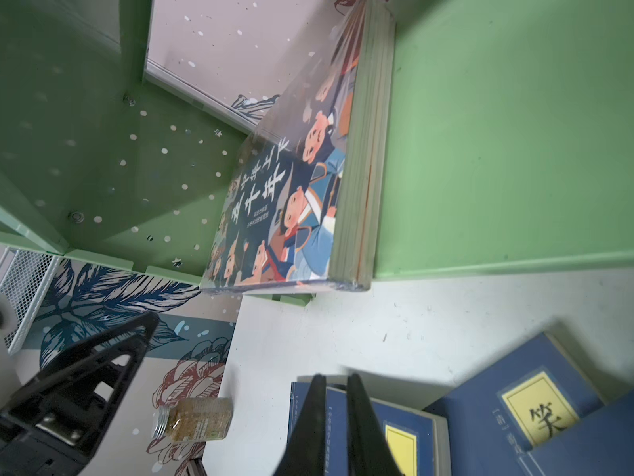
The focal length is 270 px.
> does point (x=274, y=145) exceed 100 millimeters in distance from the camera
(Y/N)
Y
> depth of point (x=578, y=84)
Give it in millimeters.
roughly 77 millimeters
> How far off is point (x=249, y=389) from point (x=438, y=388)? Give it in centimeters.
roughly 36.0 centimeters
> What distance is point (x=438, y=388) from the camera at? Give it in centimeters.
roughly 20.8 centimeters
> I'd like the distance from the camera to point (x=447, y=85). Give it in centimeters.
roughly 12.1 centimeters
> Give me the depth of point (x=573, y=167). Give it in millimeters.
roughly 73 millimeters
